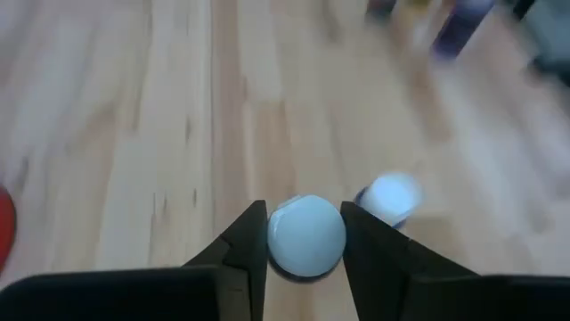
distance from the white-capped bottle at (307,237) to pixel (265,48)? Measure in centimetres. 30.9cm
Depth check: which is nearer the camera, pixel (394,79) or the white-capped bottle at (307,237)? the white-capped bottle at (307,237)
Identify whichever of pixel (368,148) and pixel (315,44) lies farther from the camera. pixel (315,44)
